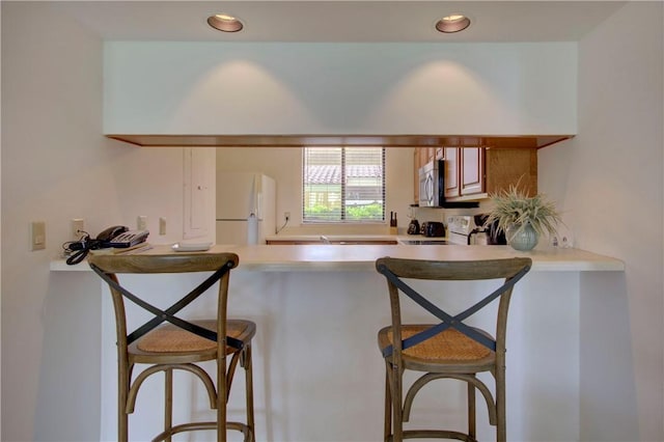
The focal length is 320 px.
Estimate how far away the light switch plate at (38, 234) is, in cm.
125.2
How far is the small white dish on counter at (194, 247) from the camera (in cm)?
156.4
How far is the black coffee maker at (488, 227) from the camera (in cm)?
236.5
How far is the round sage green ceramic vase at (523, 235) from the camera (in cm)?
153.6
